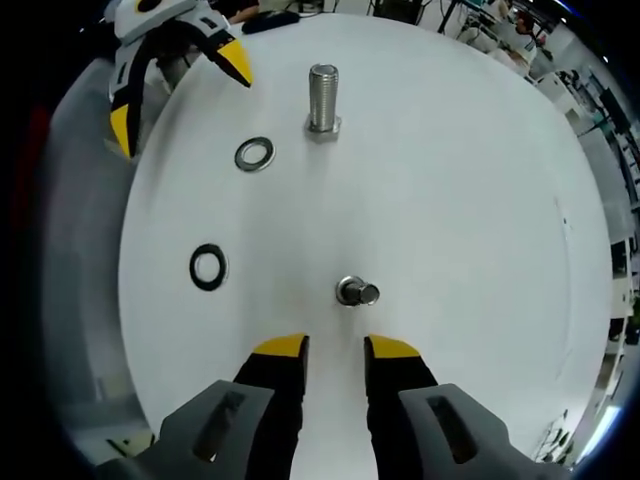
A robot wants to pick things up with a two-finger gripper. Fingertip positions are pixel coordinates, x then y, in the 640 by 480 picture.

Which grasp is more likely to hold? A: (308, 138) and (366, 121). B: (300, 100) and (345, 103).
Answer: B

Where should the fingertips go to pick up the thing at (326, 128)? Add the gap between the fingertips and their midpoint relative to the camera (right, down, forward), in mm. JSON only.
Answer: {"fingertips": [[282, 115], [360, 92]], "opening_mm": 63, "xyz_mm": [-3, -104, 129]}

